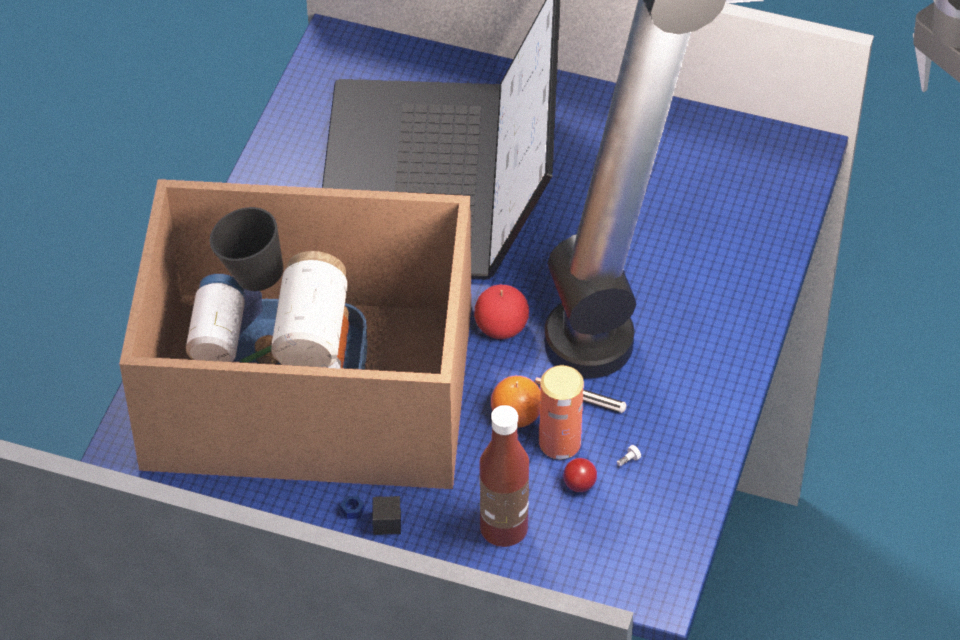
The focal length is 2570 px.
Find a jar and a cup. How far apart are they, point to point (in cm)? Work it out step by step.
Jar: at (310, 311), depth ≈ 314.9 cm
Cup: at (249, 247), depth ≈ 328.9 cm
Difference across the image ≈ 12.0 cm
Depth difference = 328.9 - 314.9 = 14.0 cm
Straight-line distance = √(difference across the image² + depth difference²) = √(12.0² + 14.0²) = 18.4 cm
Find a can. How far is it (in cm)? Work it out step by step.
Location: (561, 412)
Edges: (540, 412), (581, 412)
Span in the image = 581 - 540 = 41 px
Real span ≈ 5.1 cm
Depth = focal length · real span / span in the image = 2570 · 5.1 / 41 = 319.7 cm
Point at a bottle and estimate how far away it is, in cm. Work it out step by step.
Location: (504, 483)
Edges: (480, 476), (528, 476)
Span in the image = 528 - 480 = 48 px
Real span ≈ 5.8 cm
Depth = focal length · real span / span in the image = 2570 · 5.8 / 48 = 310.5 cm
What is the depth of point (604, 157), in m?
3.099
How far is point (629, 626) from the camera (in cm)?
243.4
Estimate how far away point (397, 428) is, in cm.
315.6
